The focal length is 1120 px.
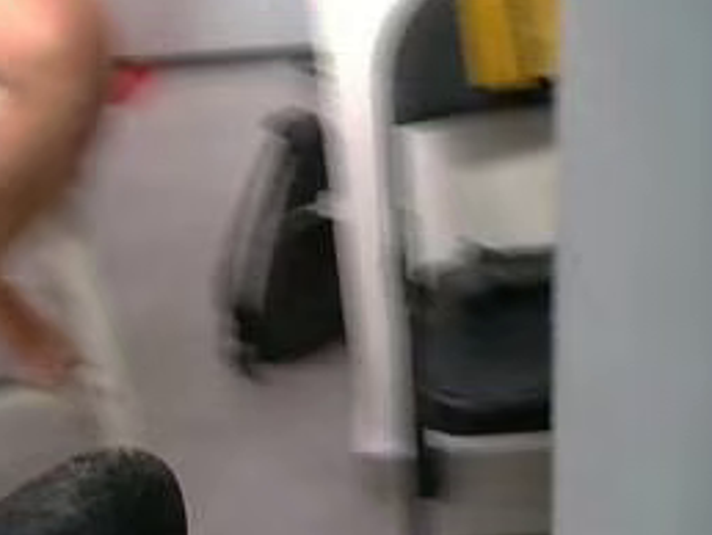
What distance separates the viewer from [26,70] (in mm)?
929

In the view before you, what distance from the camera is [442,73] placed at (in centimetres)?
84.9

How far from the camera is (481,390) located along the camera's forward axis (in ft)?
2.776

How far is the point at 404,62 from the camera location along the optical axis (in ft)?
2.778

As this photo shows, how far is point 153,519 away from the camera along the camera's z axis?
84mm
